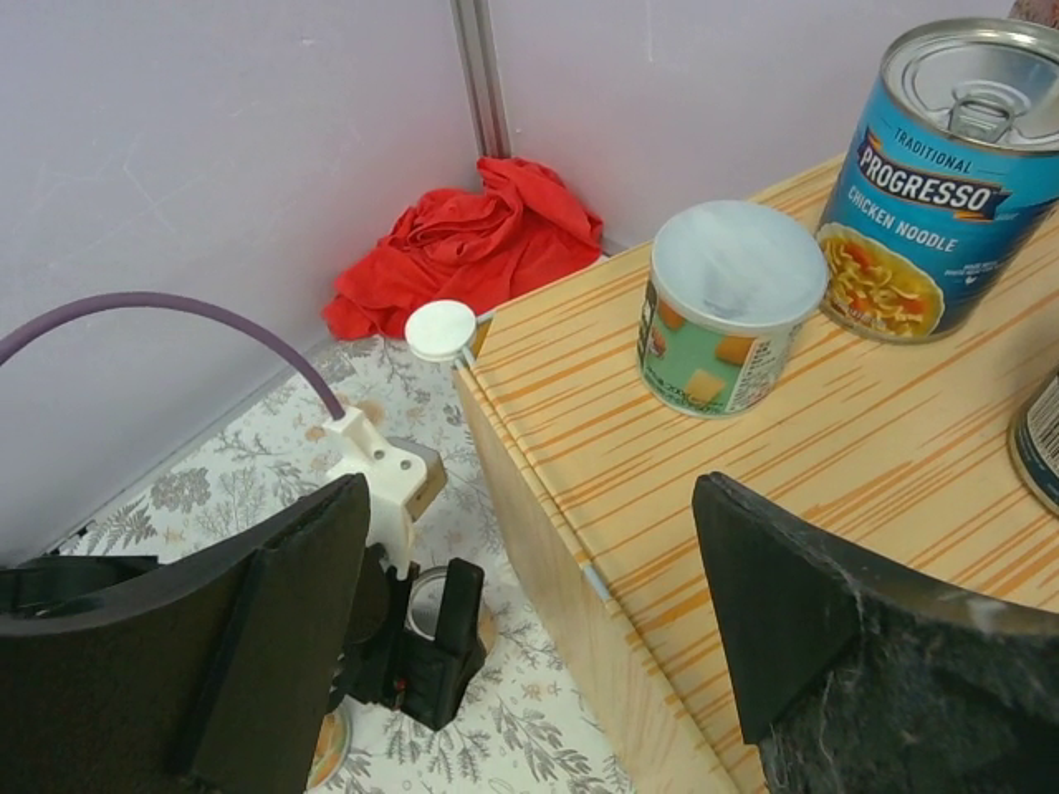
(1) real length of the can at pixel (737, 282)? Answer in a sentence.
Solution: The span of the can at pixel (737, 282) along its longest direction is 90 mm.
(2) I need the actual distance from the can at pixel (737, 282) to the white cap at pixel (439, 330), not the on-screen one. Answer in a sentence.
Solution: The distance of the can at pixel (737, 282) from the white cap at pixel (439, 330) is about 145 mm.
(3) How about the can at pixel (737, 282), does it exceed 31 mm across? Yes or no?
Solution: yes
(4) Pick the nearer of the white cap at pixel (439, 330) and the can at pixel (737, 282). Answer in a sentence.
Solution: Between the white cap at pixel (439, 330) and the can at pixel (737, 282), the one that comes first in depth is the can.
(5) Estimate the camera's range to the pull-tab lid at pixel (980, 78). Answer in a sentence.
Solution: The depth of the pull-tab lid at pixel (980, 78) is 250 mm.
